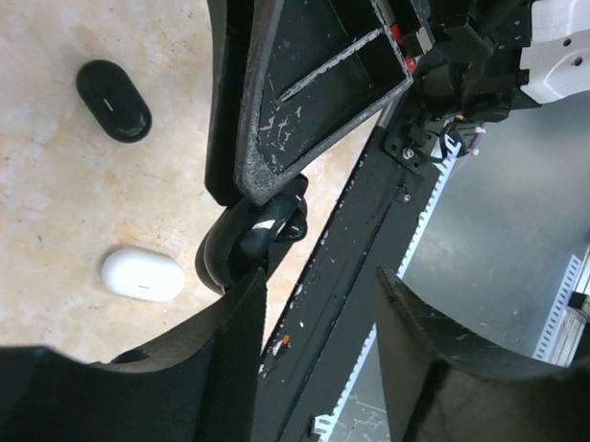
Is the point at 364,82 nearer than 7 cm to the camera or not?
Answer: No.
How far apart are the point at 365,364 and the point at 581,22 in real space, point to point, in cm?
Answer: The distance separating the point at 365,364 and the point at 581,22 is roughly 40.4 cm.
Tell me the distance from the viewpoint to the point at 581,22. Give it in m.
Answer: From where the picture was taken, the point at 581,22 is about 0.240 m away.
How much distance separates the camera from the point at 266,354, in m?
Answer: The depth of the point at 266,354 is 0.442 m.
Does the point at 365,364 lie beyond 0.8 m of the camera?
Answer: No.
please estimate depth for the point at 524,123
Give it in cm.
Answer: The camera sees the point at 524,123 at a depth of 59.4 cm.
